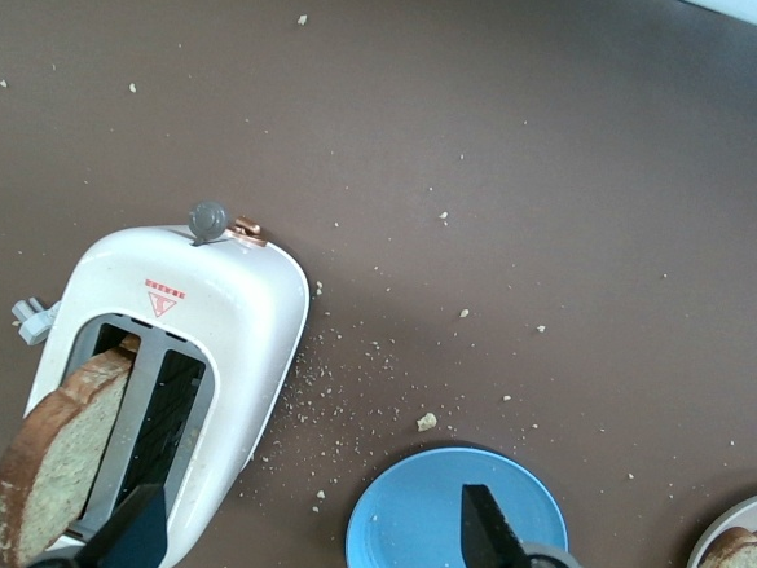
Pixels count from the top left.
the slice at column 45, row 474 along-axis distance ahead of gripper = 7.8 centimetres.
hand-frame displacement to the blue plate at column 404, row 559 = 6.4 centimetres to the right, 20.6 centimetres down and 29.3 centimetres forward.
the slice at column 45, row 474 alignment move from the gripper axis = 13.8 centimetres to the left and 2.8 centimetres down.
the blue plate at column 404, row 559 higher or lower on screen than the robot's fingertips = Lower.
